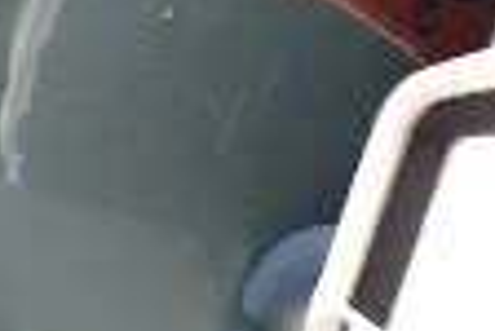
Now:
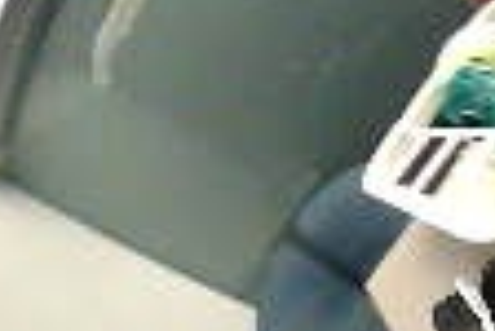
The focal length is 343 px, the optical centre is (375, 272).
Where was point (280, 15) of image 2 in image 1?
[164, 83]
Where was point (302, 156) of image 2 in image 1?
[231, 219]
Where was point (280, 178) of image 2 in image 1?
[213, 254]
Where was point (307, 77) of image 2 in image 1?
[210, 143]
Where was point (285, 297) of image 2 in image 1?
out of view
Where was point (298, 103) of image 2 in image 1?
[209, 173]
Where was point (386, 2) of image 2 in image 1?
[276, 39]
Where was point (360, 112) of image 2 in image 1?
[276, 165]
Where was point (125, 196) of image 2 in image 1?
[62, 313]
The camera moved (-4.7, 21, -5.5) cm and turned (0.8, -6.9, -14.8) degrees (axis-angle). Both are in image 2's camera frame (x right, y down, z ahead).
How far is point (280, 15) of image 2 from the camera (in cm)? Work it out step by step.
Same point in image 1: (164, 83)
Lens distortion: too large to triangulate
Estimated depth ≈ 107.6 cm
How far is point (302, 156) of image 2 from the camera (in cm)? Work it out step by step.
Same point in image 1: (231, 219)
Lens distortion: too large to triangulate
Estimated depth ≈ 139.7 cm
